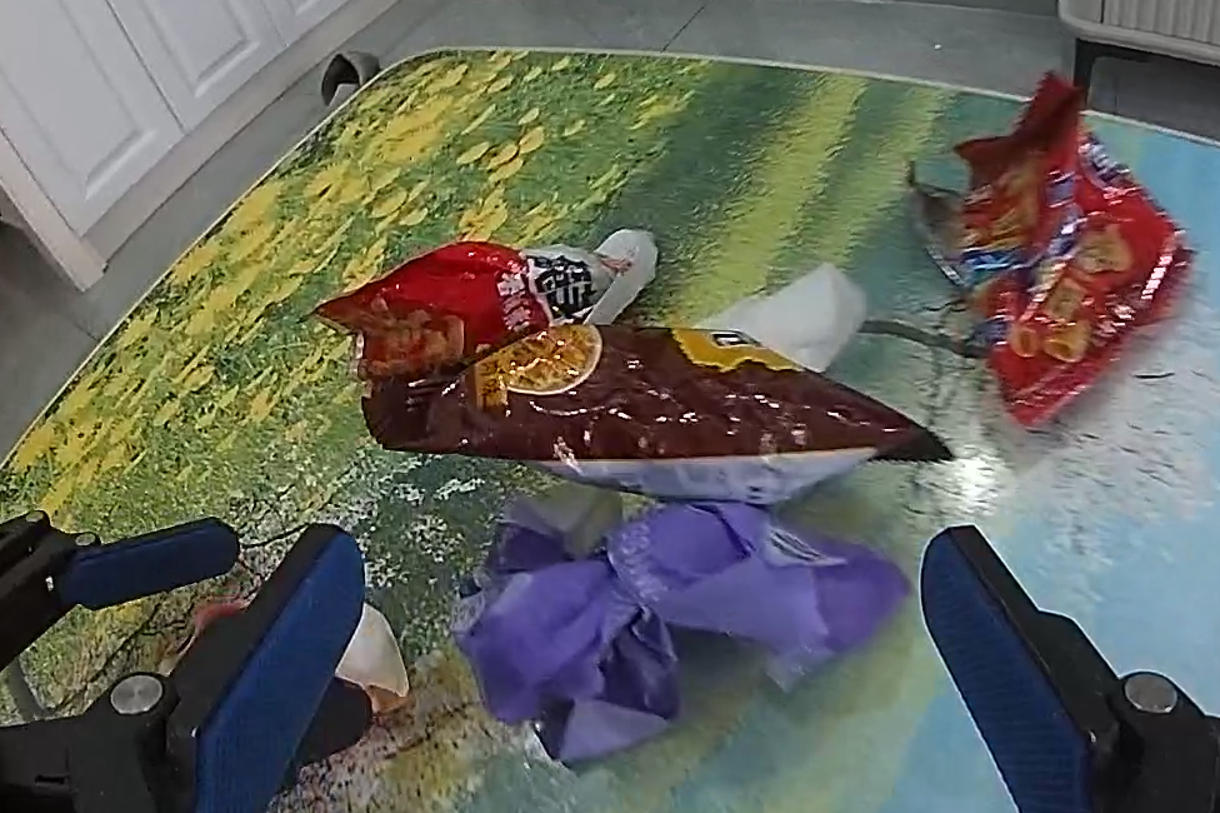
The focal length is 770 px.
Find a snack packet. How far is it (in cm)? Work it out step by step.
Pixel: (658, 413)
Edge pixels: (365, 397), (921, 427)
Size in pixels = sqrt((921 - 365)**2 + (427 - 397)**2) = 557 px
Physical size ~ 11.1 cm
Depth = focal length * physical size / size in pixels = 770 * 11.1 / 557 = 15.3 cm
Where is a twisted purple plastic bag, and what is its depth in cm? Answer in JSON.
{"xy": [568, 644], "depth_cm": 12.7}
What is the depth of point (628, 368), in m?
0.149
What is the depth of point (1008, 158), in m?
0.191
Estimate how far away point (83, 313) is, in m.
1.357
